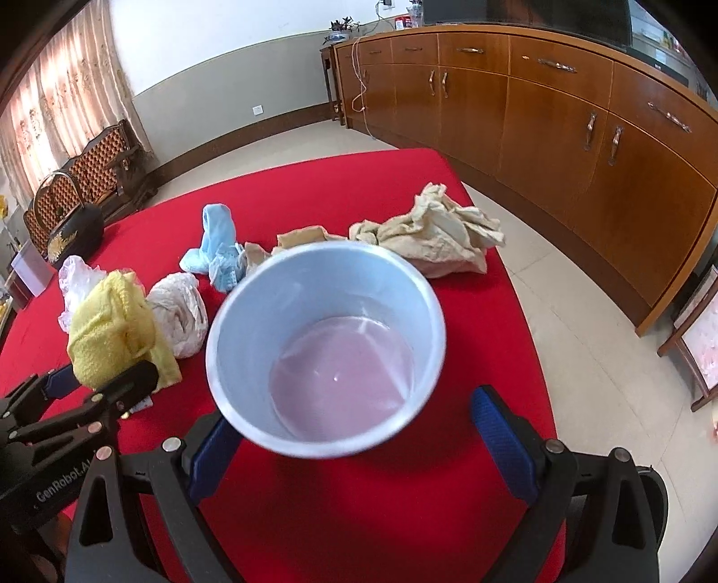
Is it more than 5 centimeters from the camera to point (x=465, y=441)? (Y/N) Y
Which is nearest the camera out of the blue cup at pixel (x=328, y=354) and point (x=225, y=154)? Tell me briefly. The blue cup at pixel (x=328, y=354) is closer.
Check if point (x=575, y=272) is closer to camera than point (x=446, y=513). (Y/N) N
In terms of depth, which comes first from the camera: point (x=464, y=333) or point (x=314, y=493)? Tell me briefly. Point (x=314, y=493) is closer to the camera.
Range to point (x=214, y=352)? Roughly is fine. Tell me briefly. Around 9 centimeters.
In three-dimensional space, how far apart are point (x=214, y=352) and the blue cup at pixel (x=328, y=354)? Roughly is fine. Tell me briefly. Roughly 5 centimeters.
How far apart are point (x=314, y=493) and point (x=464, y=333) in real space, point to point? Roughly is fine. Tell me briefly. Somewhere around 11 centimeters.
